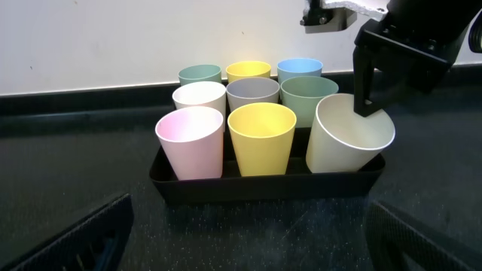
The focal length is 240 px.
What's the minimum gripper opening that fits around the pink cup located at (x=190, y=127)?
Approx. 64 mm
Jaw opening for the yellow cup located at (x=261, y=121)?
Approx. 62 mm
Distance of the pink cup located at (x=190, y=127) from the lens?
Approx. 305 mm
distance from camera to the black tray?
Approx. 267 mm
